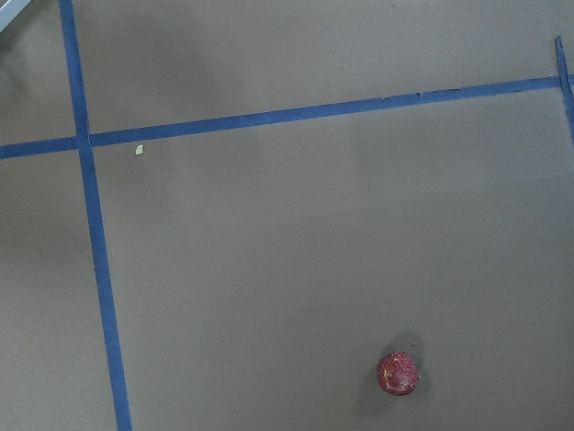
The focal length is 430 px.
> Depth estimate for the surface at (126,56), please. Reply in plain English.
The surface at (126,56) lies at roughly 32.5 cm from the camera.
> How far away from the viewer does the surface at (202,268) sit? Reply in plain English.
Measured from the camera, the surface at (202,268) is 32.0 cm away.
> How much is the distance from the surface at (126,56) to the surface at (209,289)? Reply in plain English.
The distance of the surface at (126,56) from the surface at (209,289) is about 18.7 cm.
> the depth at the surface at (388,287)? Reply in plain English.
Seen from the camera, the surface at (388,287) lies at a depth of 33.5 cm.
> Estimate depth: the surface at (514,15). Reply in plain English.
From the lens, the surface at (514,15) is about 36.6 cm away.
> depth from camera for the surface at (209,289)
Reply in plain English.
From where the picture was taken, the surface at (209,289) is about 31.9 cm away.
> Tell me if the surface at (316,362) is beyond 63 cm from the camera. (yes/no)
No
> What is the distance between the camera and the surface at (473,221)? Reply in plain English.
Measured from the camera, the surface at (473,221) is 34.7 cm away.
